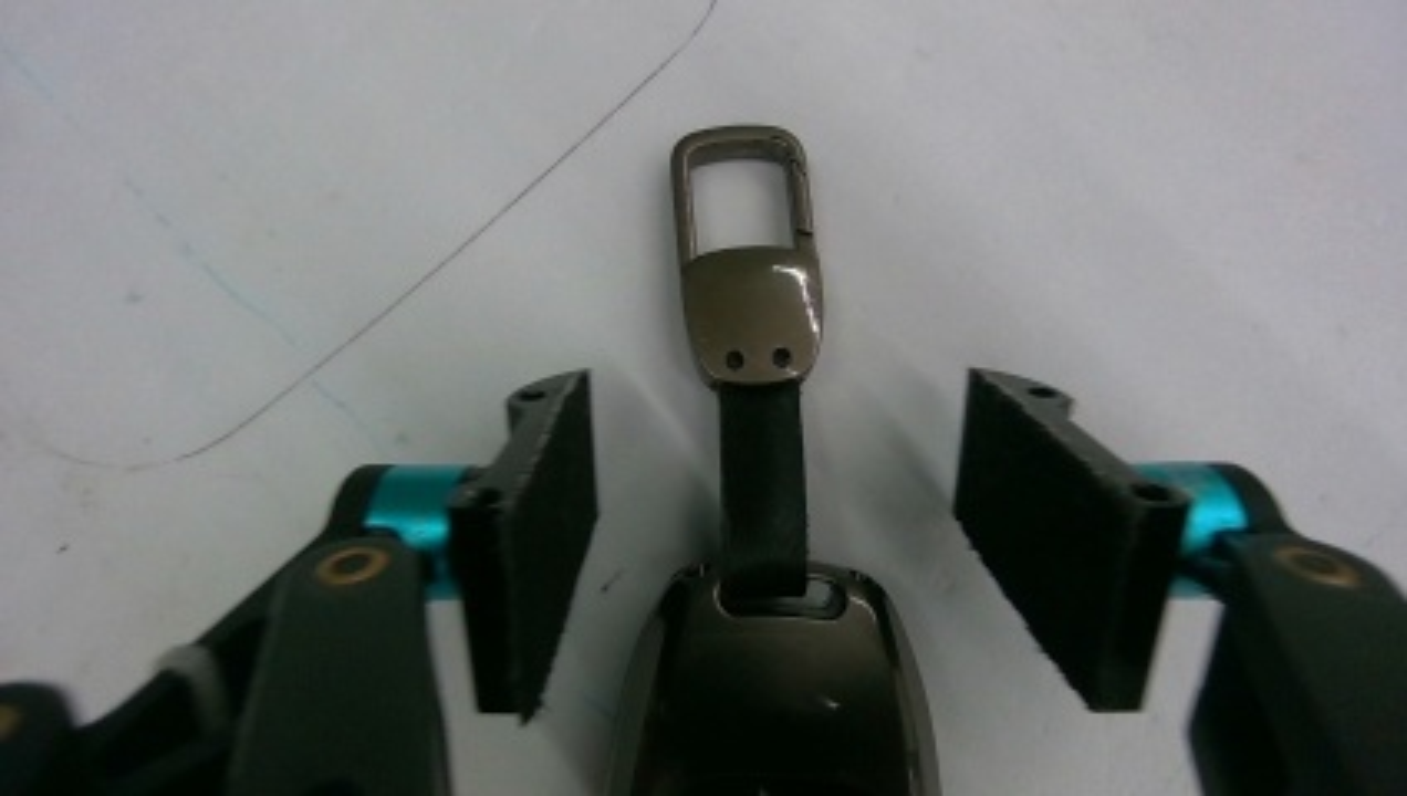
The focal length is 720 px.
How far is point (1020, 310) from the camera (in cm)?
11.1
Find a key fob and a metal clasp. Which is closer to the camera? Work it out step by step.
Key fob: at (774, 704), depth ≈ 8.2 cm
Metal clasp: at (748, 283), depth ≈ 10.3 cm
Compare the depths: 8.2 < 10.3
Closer to the camera: key fob
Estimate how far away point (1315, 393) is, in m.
0.11
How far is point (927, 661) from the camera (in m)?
0.10
